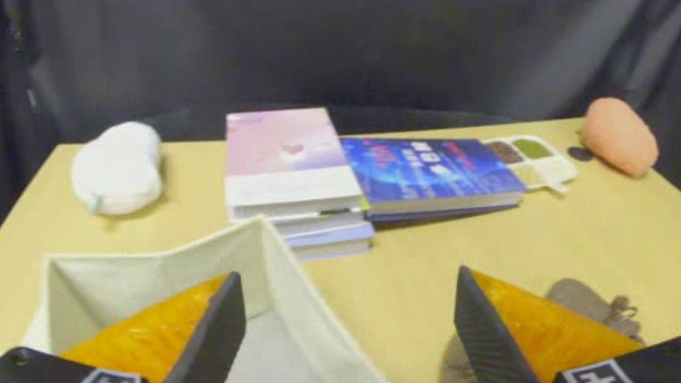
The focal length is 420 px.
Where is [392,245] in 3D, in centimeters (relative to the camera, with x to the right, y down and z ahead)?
(6.7, 8.2, 55.1)

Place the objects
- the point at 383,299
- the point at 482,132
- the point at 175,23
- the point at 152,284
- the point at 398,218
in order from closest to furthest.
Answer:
the point at 152,284
the point at 383,299
the point at 398,218
the point at 175,23
the point at 482,132

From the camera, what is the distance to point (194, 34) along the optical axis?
2.339ft

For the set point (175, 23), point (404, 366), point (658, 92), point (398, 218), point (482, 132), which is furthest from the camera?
point (658, 92)

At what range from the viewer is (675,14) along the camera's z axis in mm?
792

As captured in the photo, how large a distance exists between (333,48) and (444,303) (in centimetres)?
58.1

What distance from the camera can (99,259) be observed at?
0.280 meters

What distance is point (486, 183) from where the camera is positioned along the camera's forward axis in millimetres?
588

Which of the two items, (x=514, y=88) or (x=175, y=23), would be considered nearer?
(x=175, y=23)

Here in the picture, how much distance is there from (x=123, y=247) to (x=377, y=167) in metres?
0.369

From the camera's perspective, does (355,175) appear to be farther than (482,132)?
No

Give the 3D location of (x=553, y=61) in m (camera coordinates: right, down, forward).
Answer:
(0.506, -0.334, 0.867)

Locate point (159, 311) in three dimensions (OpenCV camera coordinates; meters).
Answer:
(-0.055, 0.044, 0.118)

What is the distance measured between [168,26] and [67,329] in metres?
0.655

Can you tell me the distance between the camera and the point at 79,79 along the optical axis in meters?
0.721

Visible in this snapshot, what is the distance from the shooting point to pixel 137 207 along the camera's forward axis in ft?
1.865

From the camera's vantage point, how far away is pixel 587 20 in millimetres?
804

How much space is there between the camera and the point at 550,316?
0.108 m

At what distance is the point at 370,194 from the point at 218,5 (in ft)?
1.629

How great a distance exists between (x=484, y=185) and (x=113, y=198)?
52.1cm

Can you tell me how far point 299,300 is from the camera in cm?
31.4

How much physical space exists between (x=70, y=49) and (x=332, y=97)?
1.837ft

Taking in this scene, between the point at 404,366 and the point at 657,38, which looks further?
the point at 657,38
